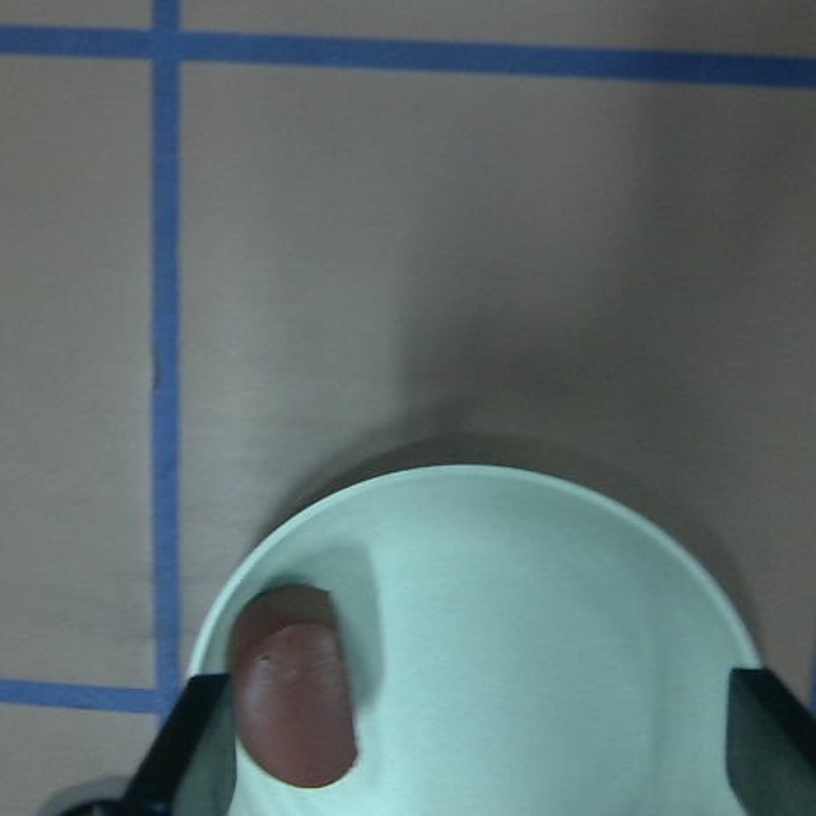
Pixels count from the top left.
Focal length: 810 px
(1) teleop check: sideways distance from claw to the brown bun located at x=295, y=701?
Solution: Around 5.0 cm left.
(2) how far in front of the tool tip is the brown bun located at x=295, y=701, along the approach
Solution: The brown bun located at x=295, y=701: 9.3 cm.
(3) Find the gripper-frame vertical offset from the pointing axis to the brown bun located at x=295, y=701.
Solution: Move the gripper 4.9 cm down.
